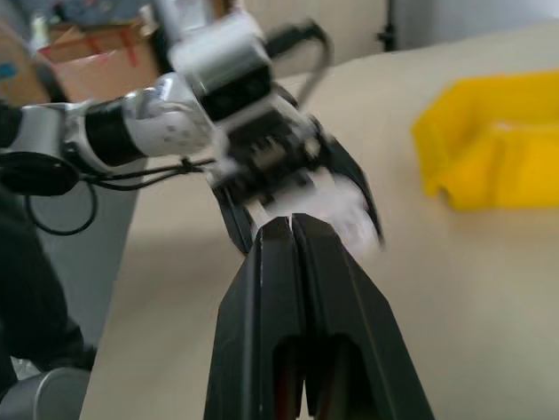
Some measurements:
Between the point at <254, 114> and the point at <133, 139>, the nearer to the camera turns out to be the point at <254, 114>.
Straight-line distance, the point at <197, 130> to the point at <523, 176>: 27 centimeters.
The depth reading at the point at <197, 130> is 28 centimeters.
